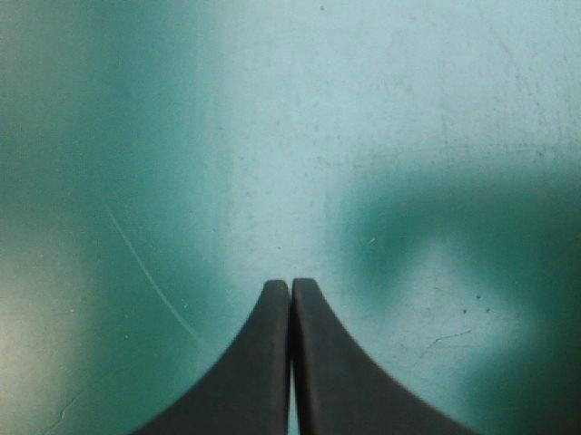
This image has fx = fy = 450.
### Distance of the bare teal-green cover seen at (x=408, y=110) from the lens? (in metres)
Around 0.311m.

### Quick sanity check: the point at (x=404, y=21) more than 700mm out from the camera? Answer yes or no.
No.

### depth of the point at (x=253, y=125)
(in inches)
Around 11.2in.

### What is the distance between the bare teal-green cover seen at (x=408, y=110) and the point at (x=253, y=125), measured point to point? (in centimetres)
Around 11.0cm.

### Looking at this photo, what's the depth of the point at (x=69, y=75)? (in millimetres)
Around 264mm.

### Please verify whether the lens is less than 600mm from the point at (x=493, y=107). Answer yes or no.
Yes.

